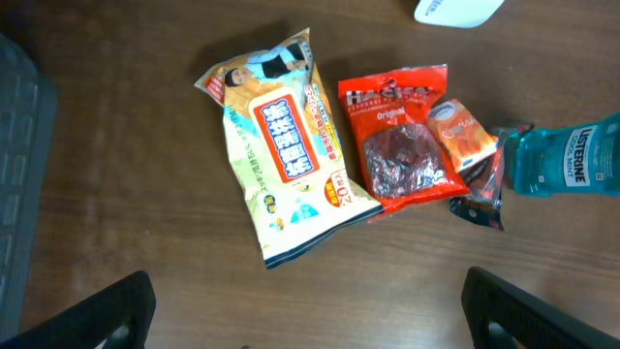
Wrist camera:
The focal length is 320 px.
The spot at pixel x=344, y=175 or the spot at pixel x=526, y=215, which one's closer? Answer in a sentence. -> Comparing the spot at pixel x=526, y=215 and the spot at pixel x=344, y=175, the smaller distance from the camera belongs to the spot at pixel x=344, y=175.
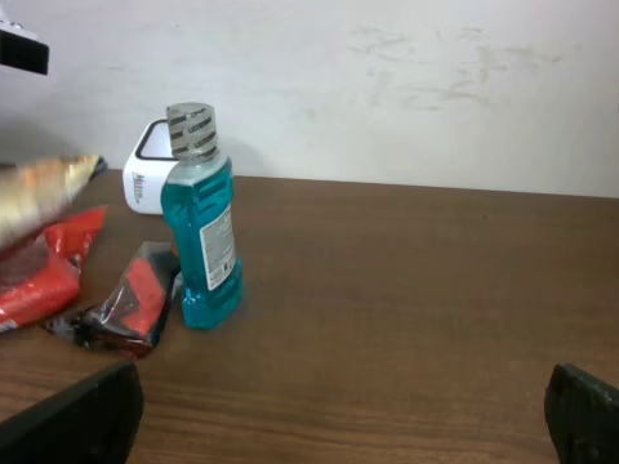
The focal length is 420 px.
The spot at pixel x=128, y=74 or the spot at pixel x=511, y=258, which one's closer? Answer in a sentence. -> Comparing the spot at pixel x=511, y=258 and the spot at pixel x=128, y=74, the smaller distance from the camera belongs to the spot at pixel x=511, y=258.
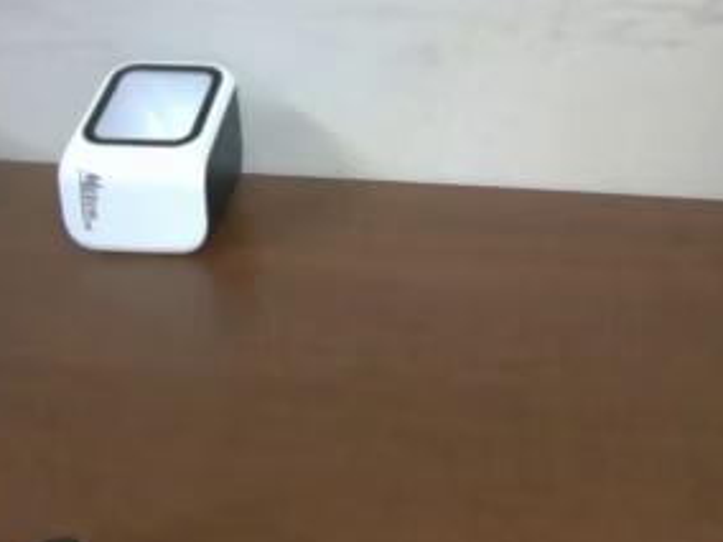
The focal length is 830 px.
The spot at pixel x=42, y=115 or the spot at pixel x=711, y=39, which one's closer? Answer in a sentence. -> Comparing the spot at pixel x=711, y=39 and the spot at pixel x=42, y=115, the smaller distance from the camera belongs to the spot at pixel x=711, y=39.
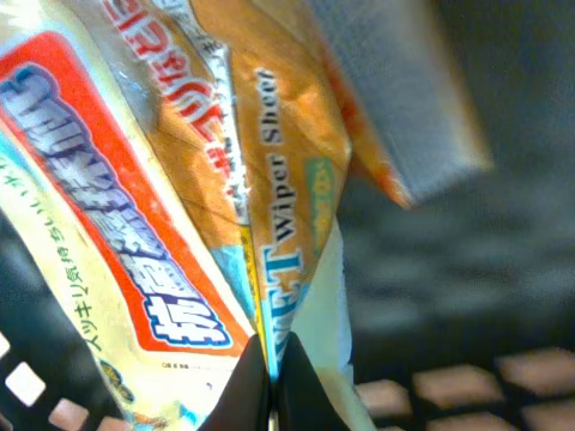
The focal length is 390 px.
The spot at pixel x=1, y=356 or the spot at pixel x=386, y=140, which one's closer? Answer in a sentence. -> Comparing the spot at pixel x=386, y=140 and the spot at pixel x=1, y=356, the smaller distance from the camera belongs to the spot at pixel x=386, y=140.
